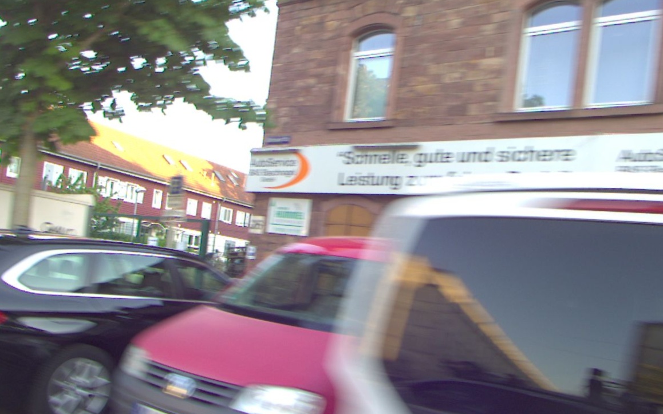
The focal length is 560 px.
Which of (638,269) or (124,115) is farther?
(124,115)

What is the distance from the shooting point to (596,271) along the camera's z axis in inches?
60.3

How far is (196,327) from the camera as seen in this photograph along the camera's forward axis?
3947 mm

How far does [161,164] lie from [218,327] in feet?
132

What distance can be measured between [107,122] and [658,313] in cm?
849

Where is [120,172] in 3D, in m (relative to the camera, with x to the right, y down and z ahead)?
(-13.41, -2.04, 36.69)

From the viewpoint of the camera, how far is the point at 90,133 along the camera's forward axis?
23.0ft

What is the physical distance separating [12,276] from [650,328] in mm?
4132

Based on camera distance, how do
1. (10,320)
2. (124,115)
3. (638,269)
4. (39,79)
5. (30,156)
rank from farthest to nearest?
(124,115)
(30,156)
(39,79)
(10,320)
(638,269)

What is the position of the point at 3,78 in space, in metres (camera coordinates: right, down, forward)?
(-4.37, -1.62, 7.86)

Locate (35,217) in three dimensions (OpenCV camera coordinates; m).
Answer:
(-4.58, 0.17, 8.86)

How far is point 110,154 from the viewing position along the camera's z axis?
123ft

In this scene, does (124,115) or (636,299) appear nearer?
(636,299)

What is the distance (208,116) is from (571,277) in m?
6.05

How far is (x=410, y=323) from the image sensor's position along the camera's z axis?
68.5 inches

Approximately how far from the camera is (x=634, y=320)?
1.43 m

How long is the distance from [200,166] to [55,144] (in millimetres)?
40768

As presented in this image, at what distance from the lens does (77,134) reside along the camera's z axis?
683 centimetres

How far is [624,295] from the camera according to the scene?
1.45m

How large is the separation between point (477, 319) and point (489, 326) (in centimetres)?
9

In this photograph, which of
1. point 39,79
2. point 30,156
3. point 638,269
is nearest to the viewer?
point 638,269

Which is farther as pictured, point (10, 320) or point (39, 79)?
point (39, 79)

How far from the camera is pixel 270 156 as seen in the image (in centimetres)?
1345
